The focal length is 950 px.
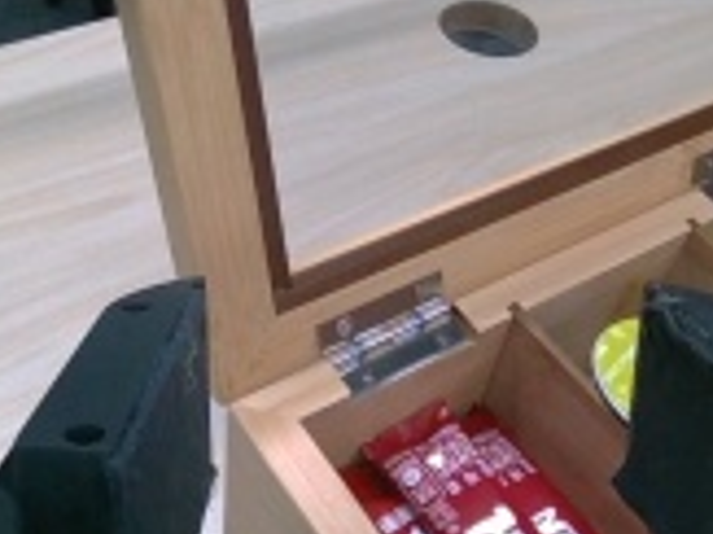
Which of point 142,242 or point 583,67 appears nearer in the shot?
point 583,67

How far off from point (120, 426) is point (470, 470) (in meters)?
0.172

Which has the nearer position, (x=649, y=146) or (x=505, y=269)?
(x=505, y=269)

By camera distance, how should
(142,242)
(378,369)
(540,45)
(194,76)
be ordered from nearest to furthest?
(194,76)
(378,369)
(540,45)
(142,242)

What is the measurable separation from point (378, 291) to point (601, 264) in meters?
0.069

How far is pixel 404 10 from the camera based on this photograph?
0.749 feet

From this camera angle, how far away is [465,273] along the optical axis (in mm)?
249

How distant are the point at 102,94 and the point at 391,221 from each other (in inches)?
8.58

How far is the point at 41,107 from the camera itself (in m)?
0.399

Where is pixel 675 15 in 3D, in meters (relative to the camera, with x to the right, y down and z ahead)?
(0.092, -0.073, 0.279)

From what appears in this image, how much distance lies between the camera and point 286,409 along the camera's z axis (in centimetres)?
21.9

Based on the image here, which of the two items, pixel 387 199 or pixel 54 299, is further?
pixel 54 299

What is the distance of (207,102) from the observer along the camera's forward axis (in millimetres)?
191

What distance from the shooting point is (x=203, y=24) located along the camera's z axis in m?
0.184

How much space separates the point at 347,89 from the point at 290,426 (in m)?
0.079

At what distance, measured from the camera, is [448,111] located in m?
0.242

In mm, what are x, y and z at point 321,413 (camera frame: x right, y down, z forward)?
(-8, 35, 222)

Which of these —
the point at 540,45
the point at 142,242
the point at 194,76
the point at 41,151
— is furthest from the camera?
the point at 41,151

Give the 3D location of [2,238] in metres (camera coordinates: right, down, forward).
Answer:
(-0.129, -0.010, 0.345)

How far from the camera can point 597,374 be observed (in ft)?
0.775

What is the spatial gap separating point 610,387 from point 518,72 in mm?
85

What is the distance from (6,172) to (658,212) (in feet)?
0.795

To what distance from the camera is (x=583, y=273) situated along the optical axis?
26.1 centimetres
